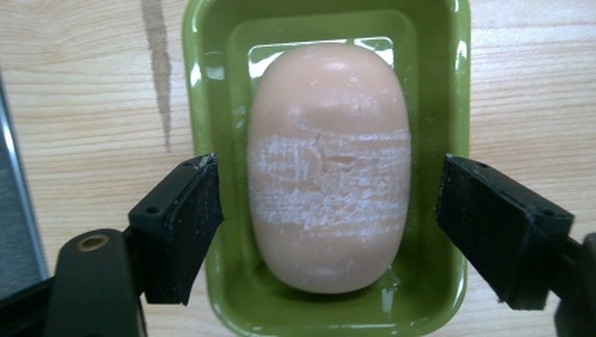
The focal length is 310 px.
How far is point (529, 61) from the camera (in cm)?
13.1
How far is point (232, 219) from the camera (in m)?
0.105
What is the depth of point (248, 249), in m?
0.124
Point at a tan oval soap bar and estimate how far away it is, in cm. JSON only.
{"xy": [329, 131], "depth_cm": 7.9}
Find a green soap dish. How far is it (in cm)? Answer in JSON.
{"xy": [239, 31], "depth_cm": 11.7}
